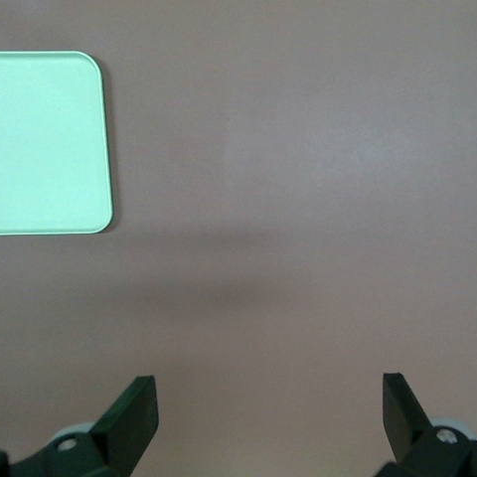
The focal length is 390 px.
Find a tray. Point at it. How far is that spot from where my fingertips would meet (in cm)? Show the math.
Where the fingertips would meet: at (270, 380), depth ~ 16.4 cm
Tray: at (42, 168), depth ~ 58.2 cm
Ahead = object depth - fingertip depth = 58.2 - 16.4 = 41.8 cm
Right of the fingertips ~ -37.6 cm
Down from the fingertips ~ -16.9 cm
Straight-line distance = sqrt(ahead**2 + right**2 + down**2) = sqrt(41.8**2 + (-37.6)**2 + (-16.9)**2) = 58.7 cm
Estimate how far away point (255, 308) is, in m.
0.622
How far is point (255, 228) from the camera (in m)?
0.602
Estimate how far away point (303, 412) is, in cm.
65.0
